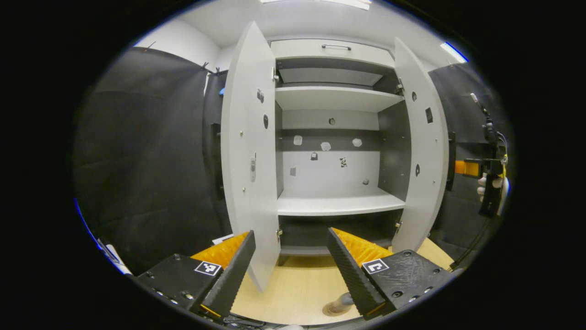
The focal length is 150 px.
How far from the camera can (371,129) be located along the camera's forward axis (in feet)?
2.051

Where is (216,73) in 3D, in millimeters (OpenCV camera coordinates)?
(-616, -866, 832)

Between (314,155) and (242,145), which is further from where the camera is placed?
(314,155)

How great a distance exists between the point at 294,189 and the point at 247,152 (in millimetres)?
499

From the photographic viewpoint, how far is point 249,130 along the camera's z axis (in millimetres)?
241

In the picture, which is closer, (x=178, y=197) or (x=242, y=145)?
(x=242, y=145)

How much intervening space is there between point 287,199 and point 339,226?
0.983 feet

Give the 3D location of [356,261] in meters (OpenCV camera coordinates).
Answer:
(0.049, 0.082, 0.081)

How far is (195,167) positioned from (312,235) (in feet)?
2.679

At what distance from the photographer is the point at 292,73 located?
1.657ft

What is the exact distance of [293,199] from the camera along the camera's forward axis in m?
0.558

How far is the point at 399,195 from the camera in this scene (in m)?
0.447

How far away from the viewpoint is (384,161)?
1.923ft

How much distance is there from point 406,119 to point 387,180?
1.034 ft

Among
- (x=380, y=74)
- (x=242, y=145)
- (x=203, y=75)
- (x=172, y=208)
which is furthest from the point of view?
(x=203, y=75)

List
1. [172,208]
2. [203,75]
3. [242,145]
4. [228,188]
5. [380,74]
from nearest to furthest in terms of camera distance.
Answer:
[228,188], [242,145], [380,74], [172,208], [203,75]

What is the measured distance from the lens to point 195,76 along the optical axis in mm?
656

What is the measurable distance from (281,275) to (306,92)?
0.772 meters

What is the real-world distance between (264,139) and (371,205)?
1.369 ft

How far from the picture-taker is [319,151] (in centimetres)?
66.9

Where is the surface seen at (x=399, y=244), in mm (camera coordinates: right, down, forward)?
(404, 329, 360)

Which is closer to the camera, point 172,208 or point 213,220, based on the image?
point 172,208

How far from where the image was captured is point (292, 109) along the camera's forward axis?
63.3 centimetres
